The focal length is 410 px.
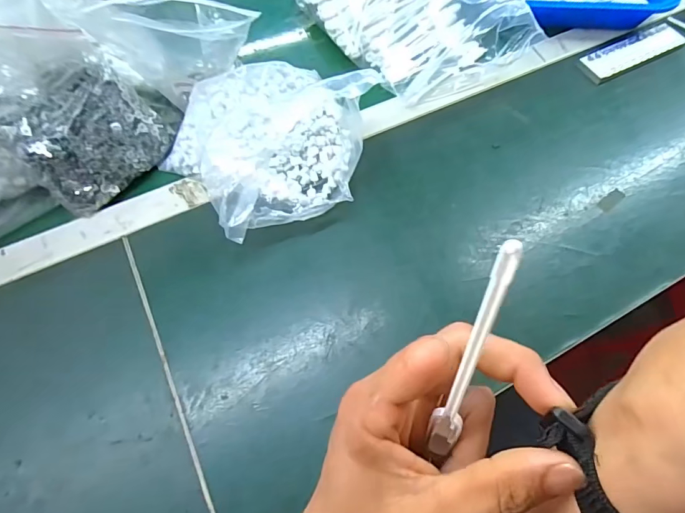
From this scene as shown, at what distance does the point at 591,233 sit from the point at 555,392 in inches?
11.40

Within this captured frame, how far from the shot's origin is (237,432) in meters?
0.33

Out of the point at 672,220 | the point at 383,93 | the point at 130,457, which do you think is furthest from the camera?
the point at 383,93

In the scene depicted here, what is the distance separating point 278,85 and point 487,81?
24.7 cm

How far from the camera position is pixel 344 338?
1.171 feet

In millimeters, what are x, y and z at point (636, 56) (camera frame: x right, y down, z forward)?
(366, -249, 470)

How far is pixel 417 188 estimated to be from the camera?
1.385ft

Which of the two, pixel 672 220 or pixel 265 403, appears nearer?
pixel 265 403

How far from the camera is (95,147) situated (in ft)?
1.32

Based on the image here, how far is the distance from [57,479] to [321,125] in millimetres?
377

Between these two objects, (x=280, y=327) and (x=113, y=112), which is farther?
(x=113, y=112)

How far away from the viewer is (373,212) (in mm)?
408

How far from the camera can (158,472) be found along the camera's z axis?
323 mm

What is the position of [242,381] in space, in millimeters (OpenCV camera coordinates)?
(-81, 104, 348)

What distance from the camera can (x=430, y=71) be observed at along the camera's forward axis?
48.7cm

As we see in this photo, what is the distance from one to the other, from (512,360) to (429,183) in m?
0.28

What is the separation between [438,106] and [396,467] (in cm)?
41.8

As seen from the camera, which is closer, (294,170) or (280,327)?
(280,327)

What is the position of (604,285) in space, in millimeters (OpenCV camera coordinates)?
(246, 27, 358)

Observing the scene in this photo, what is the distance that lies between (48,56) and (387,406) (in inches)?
16.47

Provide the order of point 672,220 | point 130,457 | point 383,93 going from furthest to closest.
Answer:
point 383,93, point 672,220, point 130,457

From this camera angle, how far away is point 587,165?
419mm

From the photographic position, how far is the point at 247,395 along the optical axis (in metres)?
0.34
